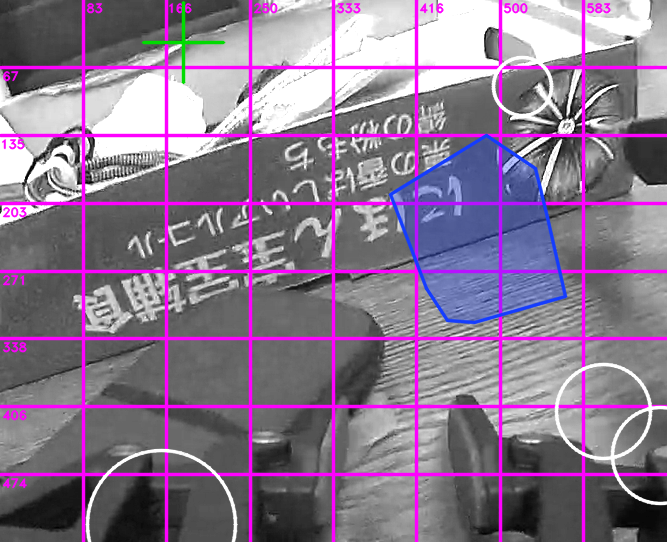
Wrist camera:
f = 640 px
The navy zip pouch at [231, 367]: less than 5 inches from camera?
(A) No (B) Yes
A
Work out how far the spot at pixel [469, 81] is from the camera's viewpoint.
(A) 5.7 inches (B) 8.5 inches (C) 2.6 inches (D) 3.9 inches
B
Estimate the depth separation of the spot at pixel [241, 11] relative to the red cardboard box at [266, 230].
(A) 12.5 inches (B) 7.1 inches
A
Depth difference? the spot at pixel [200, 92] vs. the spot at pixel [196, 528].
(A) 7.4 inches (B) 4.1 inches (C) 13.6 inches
C
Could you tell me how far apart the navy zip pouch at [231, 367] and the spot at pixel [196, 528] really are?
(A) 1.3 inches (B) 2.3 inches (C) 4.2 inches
C
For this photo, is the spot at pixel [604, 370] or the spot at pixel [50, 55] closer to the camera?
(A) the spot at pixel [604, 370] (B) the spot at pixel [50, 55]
A
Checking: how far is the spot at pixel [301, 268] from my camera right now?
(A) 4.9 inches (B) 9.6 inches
B
